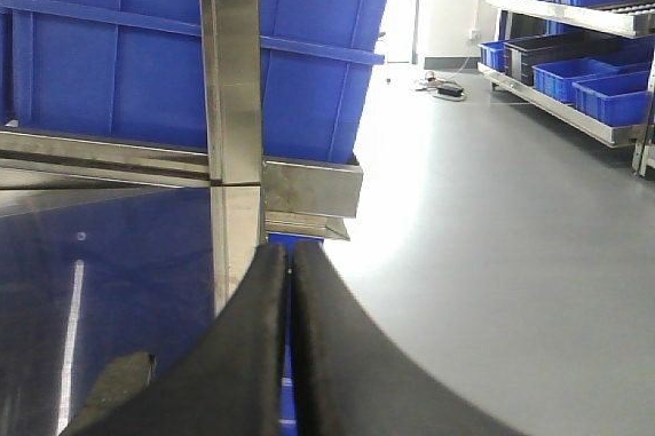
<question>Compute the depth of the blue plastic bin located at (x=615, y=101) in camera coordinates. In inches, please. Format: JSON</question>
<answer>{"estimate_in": 121.6}</answer>
